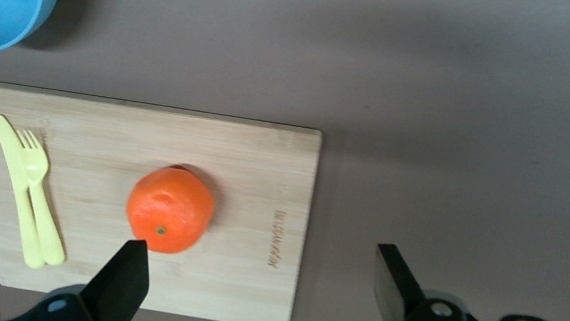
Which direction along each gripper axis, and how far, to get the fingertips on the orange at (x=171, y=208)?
8.7 cm to the left, 2.8 cm down and 15.9 cm forward
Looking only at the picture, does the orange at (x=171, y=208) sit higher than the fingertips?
yep
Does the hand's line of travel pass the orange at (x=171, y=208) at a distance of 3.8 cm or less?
nope
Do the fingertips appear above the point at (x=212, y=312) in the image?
yep
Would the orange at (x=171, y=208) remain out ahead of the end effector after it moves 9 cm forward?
yep
